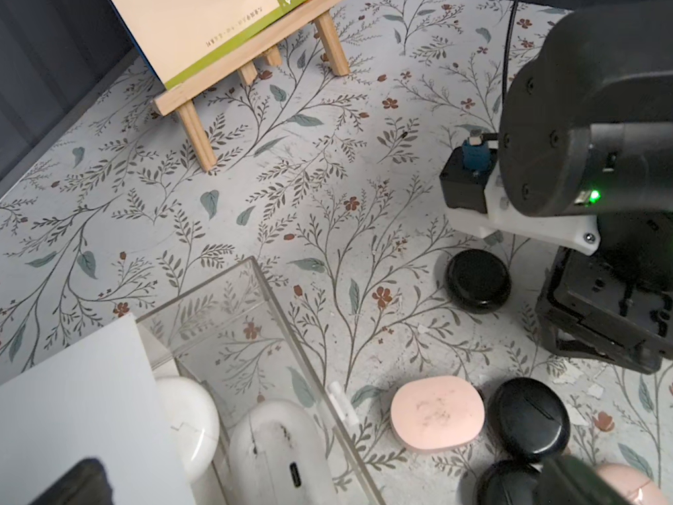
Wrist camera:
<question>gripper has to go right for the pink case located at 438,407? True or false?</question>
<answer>true</answer>
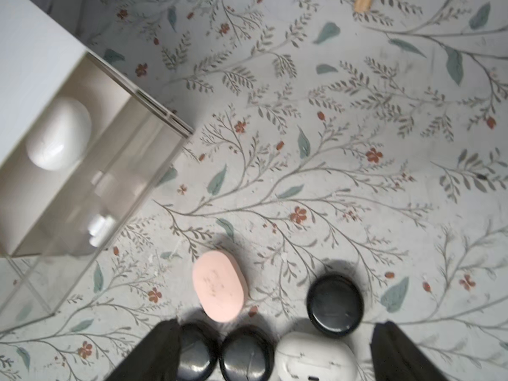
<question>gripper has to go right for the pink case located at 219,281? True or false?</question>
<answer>false</answer>
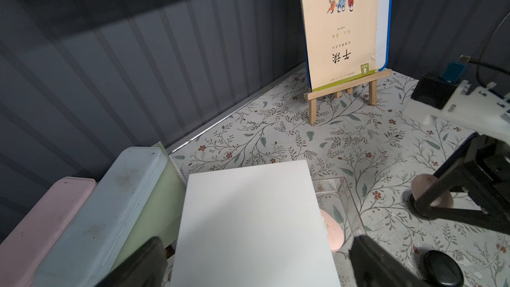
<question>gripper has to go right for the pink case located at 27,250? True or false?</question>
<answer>false</answer>
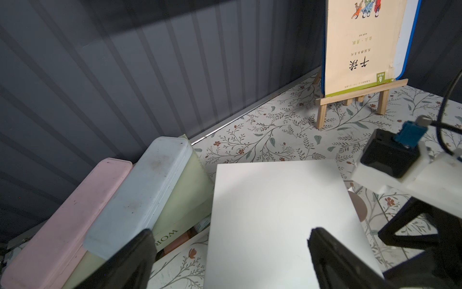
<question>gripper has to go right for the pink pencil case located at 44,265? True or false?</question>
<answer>false</answer>
